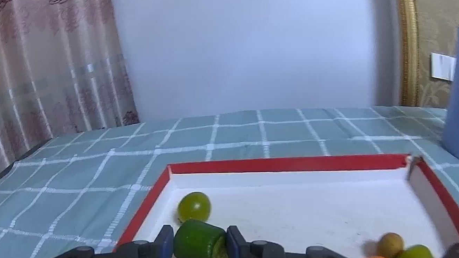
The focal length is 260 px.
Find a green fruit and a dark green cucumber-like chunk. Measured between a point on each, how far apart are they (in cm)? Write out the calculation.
Green fruit: pixel (194, 206), depth ~ 24.0 cm
Dark green cucumber-like chunk: pixel (199, 243), depth ~ 14.3 cm
Gap across the image ~ 0.9 cm
Depth gap = 24.0 - 14.3 = 9.7 cm
Distance = sqrt(gap across the image**2 + depth gap**2) = sqrt(0.9**2 + 9.7**2) = 9.7 cm
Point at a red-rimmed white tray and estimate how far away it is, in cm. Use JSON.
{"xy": [340, 204], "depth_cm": 24.1}
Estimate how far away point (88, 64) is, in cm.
104.1
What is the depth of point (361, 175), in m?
0.261
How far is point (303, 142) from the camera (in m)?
0.384
